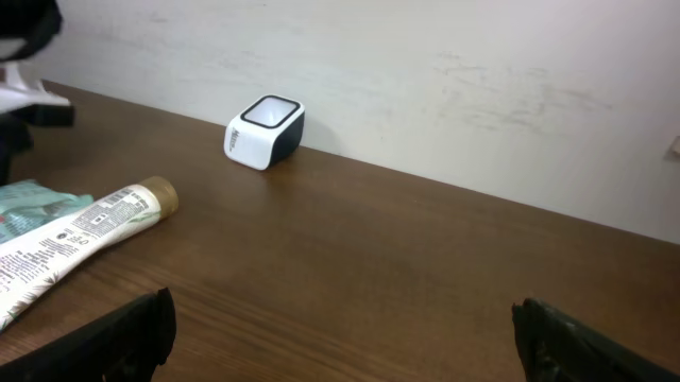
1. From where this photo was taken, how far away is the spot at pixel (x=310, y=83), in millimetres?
I'd say 613 mm.
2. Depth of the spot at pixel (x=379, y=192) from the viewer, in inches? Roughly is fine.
Maybe 22 in.
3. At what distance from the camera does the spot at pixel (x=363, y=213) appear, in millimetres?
That's 486 mm.
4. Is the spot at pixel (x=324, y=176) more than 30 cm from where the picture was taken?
Yes.
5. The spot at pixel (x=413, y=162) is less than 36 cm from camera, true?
No.
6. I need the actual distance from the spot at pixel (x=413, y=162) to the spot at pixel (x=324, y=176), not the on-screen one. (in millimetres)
The distance is about 173 mm.
